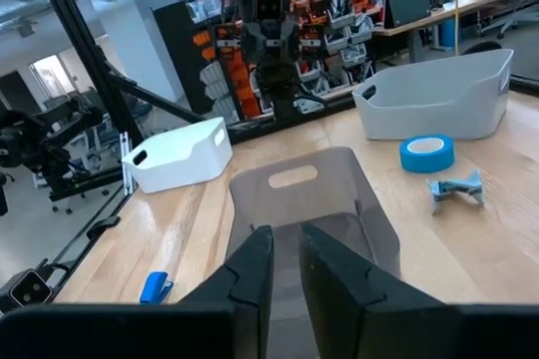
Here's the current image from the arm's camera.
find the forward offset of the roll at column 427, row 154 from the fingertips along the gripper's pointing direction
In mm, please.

285 mm

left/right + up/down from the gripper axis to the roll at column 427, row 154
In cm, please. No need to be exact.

20 cm to the right / 5 cm down

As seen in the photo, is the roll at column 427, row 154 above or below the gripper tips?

above

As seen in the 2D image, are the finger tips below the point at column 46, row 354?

no

